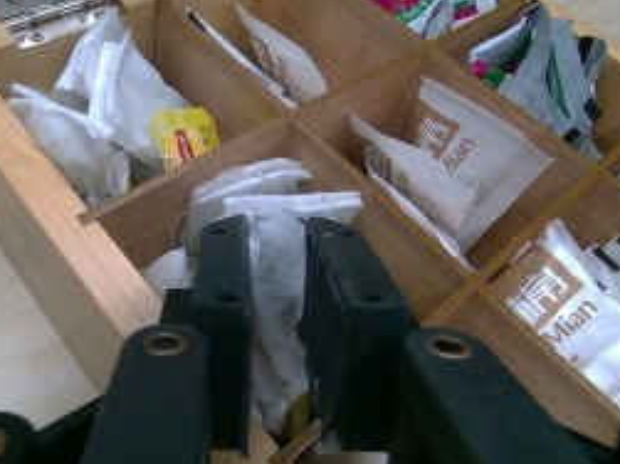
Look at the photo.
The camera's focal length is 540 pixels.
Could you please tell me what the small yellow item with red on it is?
It is a paper tag on the string of a tea bag.
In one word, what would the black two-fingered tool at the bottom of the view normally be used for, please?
Gripping
distance camera the point at (x=310, y=53)
In cm, please. Digits only.
23.4
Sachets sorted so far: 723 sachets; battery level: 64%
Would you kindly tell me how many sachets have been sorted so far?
723 sachets
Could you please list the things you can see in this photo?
Wooden compartment box, tea bags, paper sachets, black gripper, metal hinge
How far back from the lens is the white tea bag near (x=270, y=188) in cm? Digits only.
15.6
